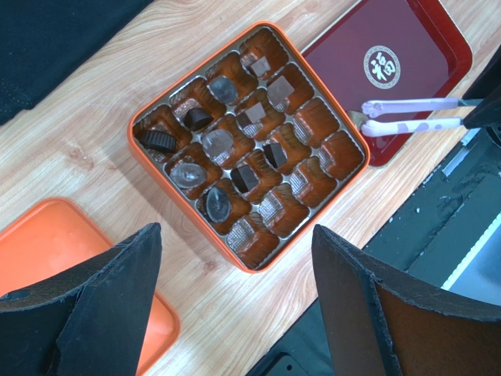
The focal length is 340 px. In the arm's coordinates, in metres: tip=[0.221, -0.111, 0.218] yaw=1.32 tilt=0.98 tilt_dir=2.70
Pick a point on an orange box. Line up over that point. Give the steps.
Orange box: at (306, 124)
Spot straight below the gripper: (183, 224)
Offset right in the image ~ 0.127 m
Offset up in the image ~ 0.109 m
Image right, in the arm's axes = (cos(yaw), sin(yaw)) = (cos(1.32), sin(1.32)) = (0.248, 0.969)
Image up, in the arm's axes = (-sin(yaw), cos(yaw)) = (-0.969, 0.248)
Move = offset right * image right + offset up * image up = 0.127 * (0.248, 0.969) + 0.109 * (-0.969, 0.248) = (-0.074, 0.150) m
Goal = tip + move = (0.221, -0.111) + (-0.074, 0.150) = (0.147, 0.039) m
Distance to move = sqrt((-0.074)**2 + 0.150**2) = 0.167 m
Lined up before moving (within 0.02 m)? 0.167 >= 0.02, so no
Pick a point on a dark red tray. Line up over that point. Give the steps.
Dark red tray: at (406, 25)
Spot straight below the gripper: (183, 224)
Offset right in the image ~ 0.286 m
Offset up in the image ~ 0.262 m
Image right, in the arm's axes = (cos(yaw), sin(yaw)) = (cos(1.32), sin(1.32)) = (0.248, 0.969)
Image up, in the arm's axes = (-sin(yaw), cos(yaw)) = (-0.969, 0.248)
Move = offset right * image right + offset up * image up = 0.286 * (0.248, 0.969) + 0.262 * (-0.969, 0.248) = (-0.183, 0.342) m
Goal = tip + move = (0.221, -0.111) + (-0.183, 0.342) = (0.038, 0.231) m
Distance to move = sqrt((-0.183)**2 + 0.342**2) = 0.388 m
Lined up before moving (within 0.02 m)? 0.388 >= 0.02, so no
